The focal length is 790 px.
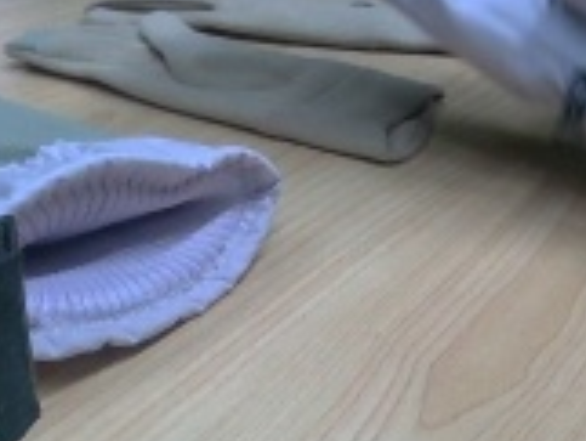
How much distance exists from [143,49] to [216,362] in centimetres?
25.1

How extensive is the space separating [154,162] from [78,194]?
0.02 m

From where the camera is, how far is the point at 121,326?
21.2 cm

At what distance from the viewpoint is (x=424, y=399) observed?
0.645 feet

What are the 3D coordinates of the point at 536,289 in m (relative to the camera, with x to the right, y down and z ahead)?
(0.075, 0.021, 0.239)

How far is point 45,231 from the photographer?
0.686ft

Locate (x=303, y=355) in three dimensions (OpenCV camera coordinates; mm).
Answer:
(3, 36, 213)

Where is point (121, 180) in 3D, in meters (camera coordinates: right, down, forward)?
(-0.046, -0.011, 0.217)

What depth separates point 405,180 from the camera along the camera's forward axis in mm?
307

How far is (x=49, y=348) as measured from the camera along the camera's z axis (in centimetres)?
19.8

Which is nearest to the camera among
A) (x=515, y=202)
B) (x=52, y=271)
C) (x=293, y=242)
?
(x=52, y=271)

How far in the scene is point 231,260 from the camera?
0.24 metres

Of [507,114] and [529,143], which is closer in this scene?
[529,143]

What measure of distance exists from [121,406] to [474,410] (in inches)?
3.44

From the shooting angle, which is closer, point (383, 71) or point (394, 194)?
point (394, 194)

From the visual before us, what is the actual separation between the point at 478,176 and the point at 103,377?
0.17 m

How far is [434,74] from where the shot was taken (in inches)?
16.44

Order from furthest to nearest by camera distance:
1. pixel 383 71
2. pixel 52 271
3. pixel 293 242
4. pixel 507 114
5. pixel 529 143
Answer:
1. pixel 383 71
2. pixel 507 114
3. pixel 529 143
4. pixel 293 242
5. pixel 52 271

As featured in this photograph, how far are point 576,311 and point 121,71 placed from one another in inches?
10.32

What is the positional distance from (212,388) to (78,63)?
25.8 cm

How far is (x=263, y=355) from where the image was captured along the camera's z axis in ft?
0.70

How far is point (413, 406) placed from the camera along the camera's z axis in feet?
0.64

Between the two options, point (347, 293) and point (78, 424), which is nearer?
point (78, 424)
